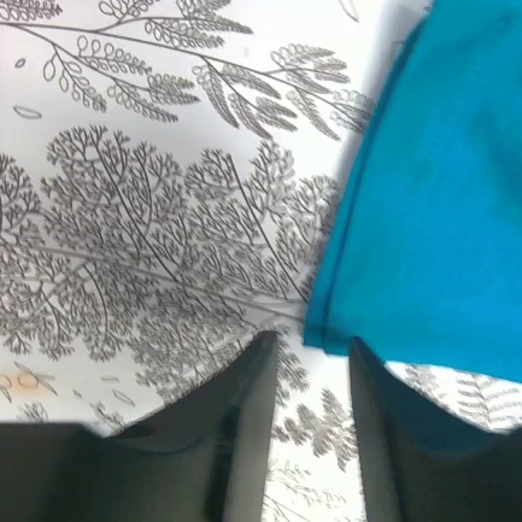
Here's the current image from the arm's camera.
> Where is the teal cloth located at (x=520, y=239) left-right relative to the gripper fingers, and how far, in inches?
right by 2.6 in
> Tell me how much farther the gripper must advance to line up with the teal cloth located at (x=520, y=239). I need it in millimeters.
about 25 mm
